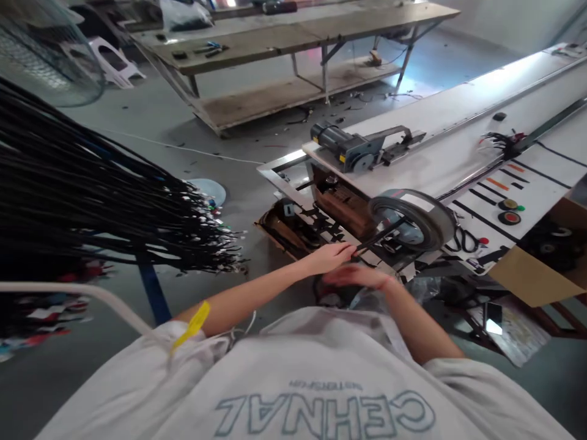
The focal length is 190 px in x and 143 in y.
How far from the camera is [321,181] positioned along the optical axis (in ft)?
2.830

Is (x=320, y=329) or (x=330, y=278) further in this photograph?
(x=330, y=278)

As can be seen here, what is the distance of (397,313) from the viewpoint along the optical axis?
0.327m

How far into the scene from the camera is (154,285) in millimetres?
932

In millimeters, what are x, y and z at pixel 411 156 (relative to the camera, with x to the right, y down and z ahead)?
(435, -314, 635)

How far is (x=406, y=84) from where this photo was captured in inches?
81.08

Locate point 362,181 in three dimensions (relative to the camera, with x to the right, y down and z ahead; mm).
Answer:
(230, -169, 612)

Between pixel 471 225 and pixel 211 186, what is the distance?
1766 millimetres

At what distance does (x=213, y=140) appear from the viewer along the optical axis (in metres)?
2.124

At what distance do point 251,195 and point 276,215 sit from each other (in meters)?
0.626

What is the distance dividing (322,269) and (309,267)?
25 mm

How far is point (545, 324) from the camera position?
0.725 meters

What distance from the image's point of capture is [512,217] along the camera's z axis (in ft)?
1.534

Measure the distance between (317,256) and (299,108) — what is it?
96.34 inches

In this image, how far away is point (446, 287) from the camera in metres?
1.070

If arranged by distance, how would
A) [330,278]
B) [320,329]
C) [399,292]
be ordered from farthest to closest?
[330,278], [320,329], [399,292]

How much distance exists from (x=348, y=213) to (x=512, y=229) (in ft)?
1.870

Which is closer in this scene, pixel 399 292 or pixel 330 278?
pixel 399 292

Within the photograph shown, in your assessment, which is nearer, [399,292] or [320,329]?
[399,292]

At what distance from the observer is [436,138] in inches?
25.40

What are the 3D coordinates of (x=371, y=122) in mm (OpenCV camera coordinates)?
(359, -599, 827)

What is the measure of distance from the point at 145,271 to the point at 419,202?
1.045m

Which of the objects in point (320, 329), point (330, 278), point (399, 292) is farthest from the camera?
point (330, 278)
